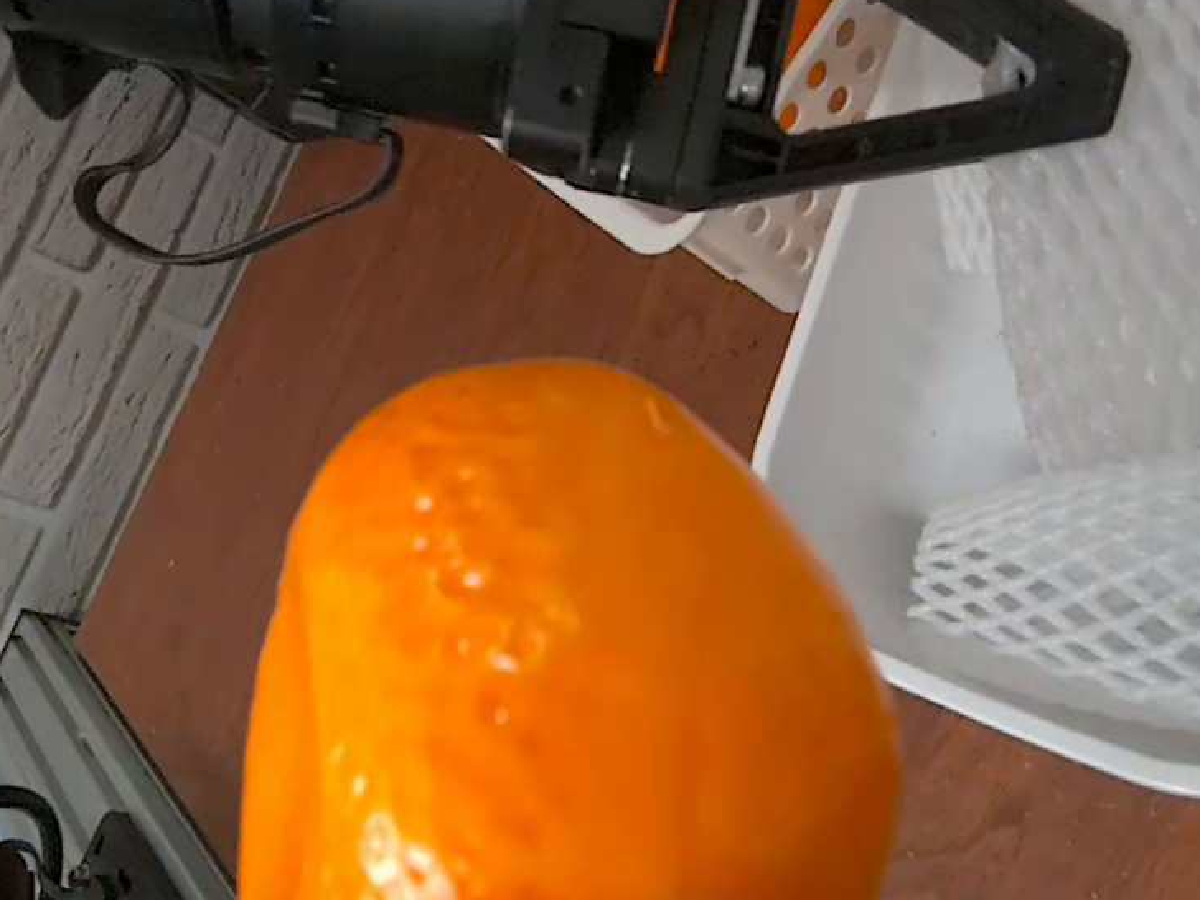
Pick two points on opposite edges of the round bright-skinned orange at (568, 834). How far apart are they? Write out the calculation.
Actual size ≈ 4.6 cm
Opposite edges: (246, 788), (879, 879)
Size in the image = √((879 − 246)² + (879 − 788)²) = 640 px
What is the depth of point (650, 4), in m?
0.175
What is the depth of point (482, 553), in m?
0.077
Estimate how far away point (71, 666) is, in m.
0.696
